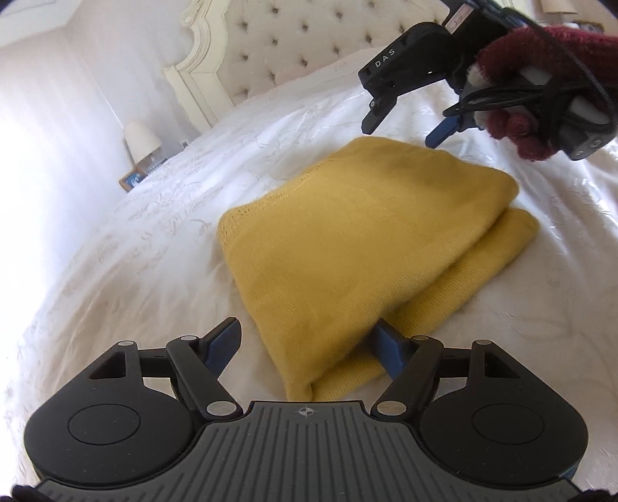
Operator: Please report the distance between the lens and point (296, 47). Measure in mm.
Robot: 989mm
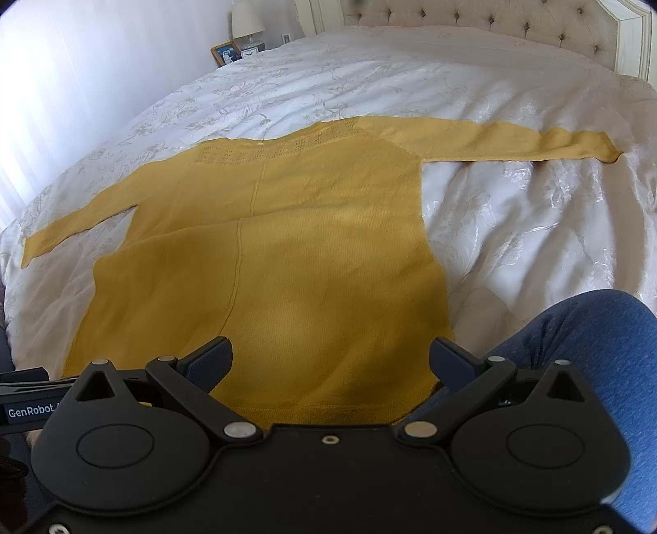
Operator: Please report the distance between the lens and point (102, 348). Measure in mm.
Robot: 238mm
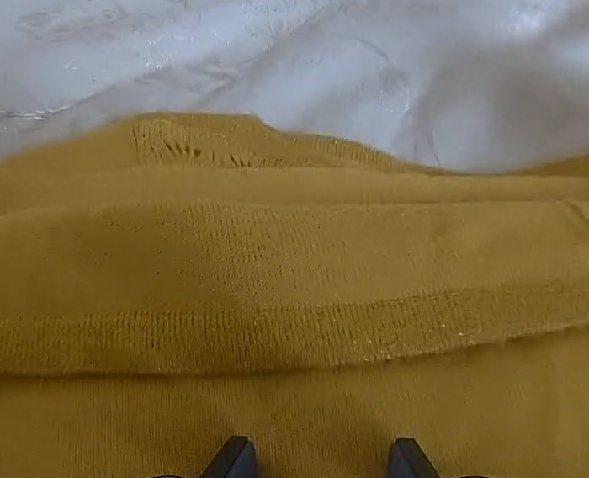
Operator: Please report the distance between the lens and point (266, 123). Measure in mm.
Robot: 264mm
